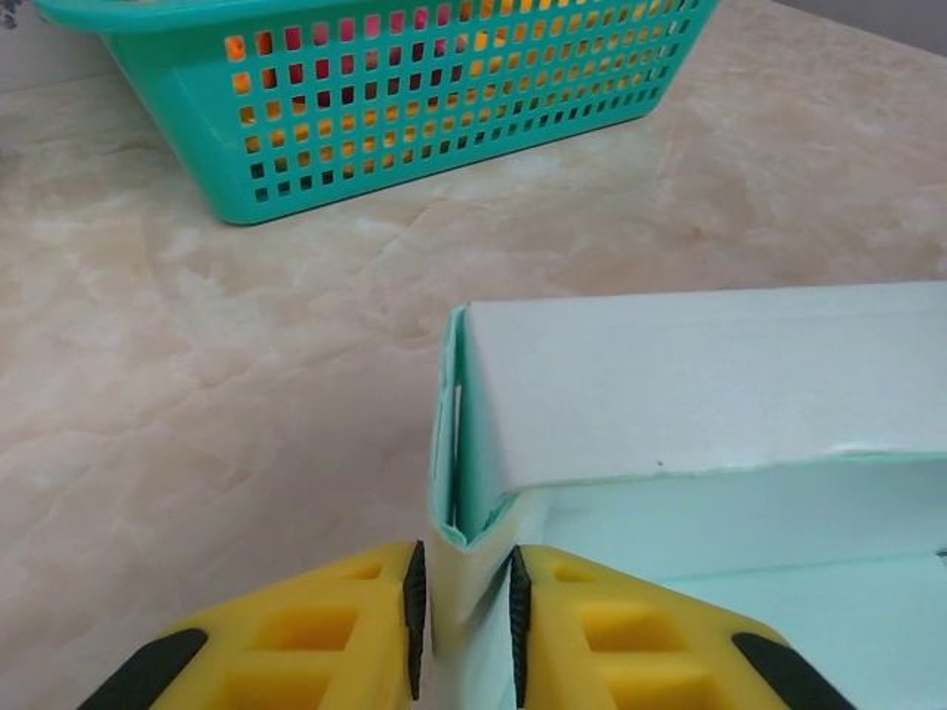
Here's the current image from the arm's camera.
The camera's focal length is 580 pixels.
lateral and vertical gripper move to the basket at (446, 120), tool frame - 1 cm left and 5 cm up
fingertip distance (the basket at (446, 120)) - 25 cm
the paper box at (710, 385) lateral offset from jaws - 3 cm right
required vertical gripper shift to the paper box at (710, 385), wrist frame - 3 cm up
